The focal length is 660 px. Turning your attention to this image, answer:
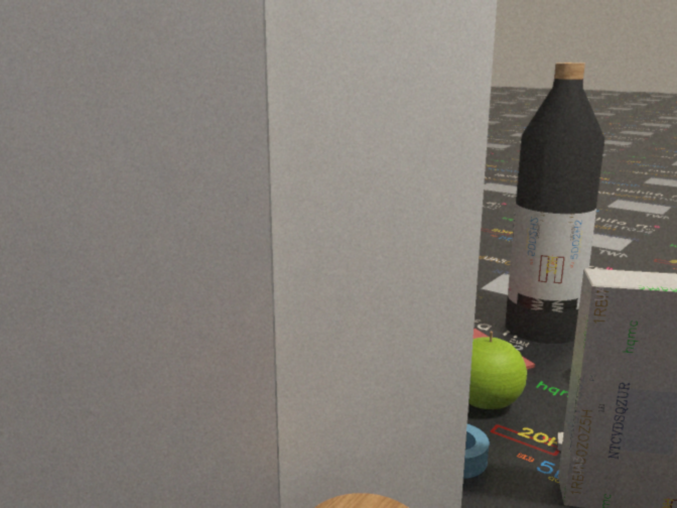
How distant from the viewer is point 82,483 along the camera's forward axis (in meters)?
0.32

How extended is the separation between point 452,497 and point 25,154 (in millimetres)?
378

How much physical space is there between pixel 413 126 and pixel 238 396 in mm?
176

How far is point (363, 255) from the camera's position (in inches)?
14.56

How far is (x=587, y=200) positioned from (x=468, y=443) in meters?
0.32

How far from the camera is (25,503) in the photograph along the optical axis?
12.06 inches

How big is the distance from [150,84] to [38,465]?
183 millimetres

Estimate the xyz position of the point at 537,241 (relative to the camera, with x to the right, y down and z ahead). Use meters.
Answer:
(0.222, -0.014, 0.740)

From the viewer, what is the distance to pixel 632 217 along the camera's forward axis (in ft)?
4.32

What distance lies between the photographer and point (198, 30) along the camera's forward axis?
279 millimetres

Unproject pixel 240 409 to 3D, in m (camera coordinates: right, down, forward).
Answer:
(-0.051, 0.081, 0.340)

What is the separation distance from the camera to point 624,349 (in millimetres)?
457

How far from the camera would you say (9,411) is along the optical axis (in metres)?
0.29

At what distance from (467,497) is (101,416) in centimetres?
31.3

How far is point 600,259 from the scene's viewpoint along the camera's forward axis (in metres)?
1.06

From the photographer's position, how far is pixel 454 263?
1.386 feet

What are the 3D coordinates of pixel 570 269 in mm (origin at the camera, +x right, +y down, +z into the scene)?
(259, 17, 742)
